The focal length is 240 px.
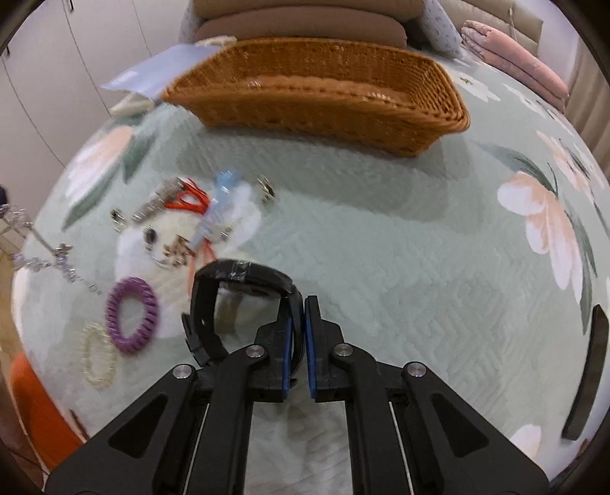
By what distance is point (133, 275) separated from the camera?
0.15 meters

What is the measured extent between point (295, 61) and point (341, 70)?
0.06 m

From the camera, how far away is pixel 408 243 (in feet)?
0.49

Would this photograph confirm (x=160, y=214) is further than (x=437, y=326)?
Yes

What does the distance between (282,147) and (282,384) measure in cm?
18.9

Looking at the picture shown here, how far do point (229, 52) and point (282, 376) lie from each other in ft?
1.20

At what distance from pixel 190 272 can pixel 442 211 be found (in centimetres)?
19.3

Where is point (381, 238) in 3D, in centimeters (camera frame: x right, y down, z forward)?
(5.7, -0.4, 15.2)

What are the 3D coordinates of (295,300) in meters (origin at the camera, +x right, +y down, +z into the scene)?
(-0.001, 0.026, 0.107)

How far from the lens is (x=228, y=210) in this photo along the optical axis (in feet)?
0.56

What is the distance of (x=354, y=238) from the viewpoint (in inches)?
6.05

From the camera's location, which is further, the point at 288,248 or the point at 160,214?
the point at 160,214

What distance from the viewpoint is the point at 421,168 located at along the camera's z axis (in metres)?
0.18

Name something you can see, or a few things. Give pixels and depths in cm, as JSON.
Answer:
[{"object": "black watch", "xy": [240, 278], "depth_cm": 10.1}]

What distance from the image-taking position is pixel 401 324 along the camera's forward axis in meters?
0.12

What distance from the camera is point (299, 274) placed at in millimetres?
144

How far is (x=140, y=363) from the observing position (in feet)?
0.39

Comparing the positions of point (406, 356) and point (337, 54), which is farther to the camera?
point (337, 54)
